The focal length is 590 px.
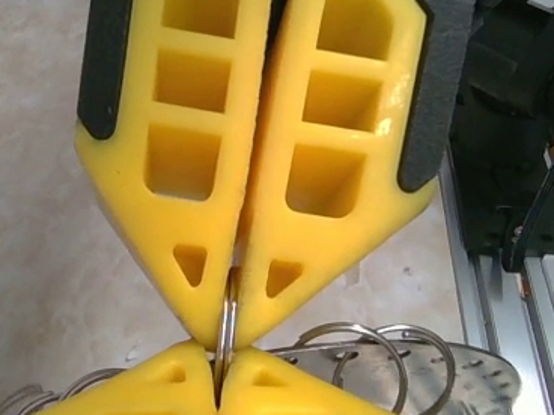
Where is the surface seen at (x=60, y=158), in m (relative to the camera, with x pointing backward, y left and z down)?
(-0.509, 0.192, -0.043)

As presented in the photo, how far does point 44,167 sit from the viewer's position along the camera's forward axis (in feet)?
1.649

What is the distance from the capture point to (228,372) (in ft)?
0.277

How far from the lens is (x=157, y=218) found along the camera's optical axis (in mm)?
85

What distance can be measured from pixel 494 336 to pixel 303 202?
13.53 inches

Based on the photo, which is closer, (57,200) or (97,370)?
(97,370)

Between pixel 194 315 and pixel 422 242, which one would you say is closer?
pixel 194 315

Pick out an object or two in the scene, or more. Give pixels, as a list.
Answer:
- thin grey metal keyring [228, 324]

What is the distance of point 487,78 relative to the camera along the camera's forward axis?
15.88 inches

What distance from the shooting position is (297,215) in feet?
0.288

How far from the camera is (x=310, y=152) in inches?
3.47

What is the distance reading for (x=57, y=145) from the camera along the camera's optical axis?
0.519m

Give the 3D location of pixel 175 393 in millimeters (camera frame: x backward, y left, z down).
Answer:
(-77, 13, 24)

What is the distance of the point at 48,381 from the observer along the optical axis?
0.384 metres

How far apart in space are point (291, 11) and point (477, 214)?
0.396 m
